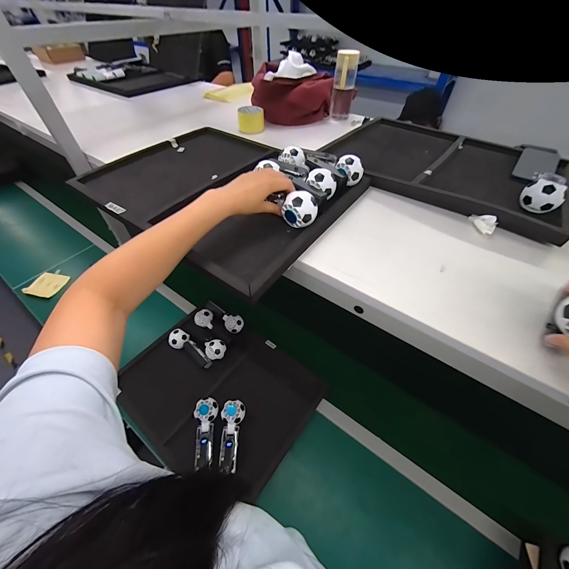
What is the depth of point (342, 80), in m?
0.82
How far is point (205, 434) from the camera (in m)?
0.66
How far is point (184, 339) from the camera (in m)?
0.81
